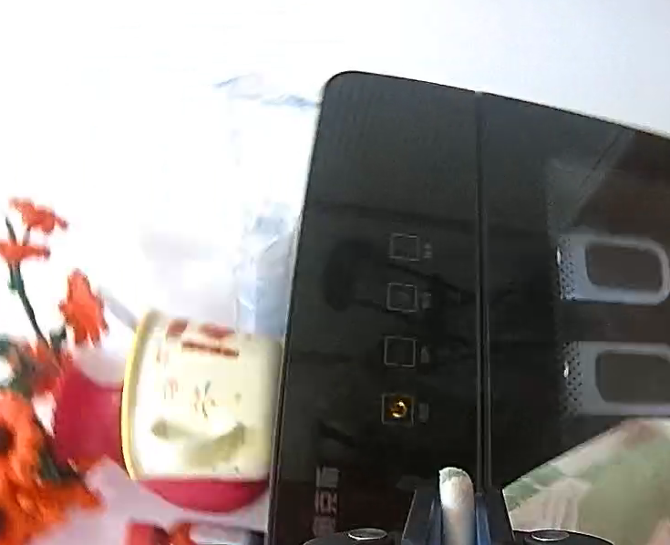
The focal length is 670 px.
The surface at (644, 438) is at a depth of 5.7 in.
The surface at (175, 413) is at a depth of 13.5 in.
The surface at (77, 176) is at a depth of 25.3 in.
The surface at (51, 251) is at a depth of 23.6 in.
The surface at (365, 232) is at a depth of 11.8 in.
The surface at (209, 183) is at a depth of 25.6 in.
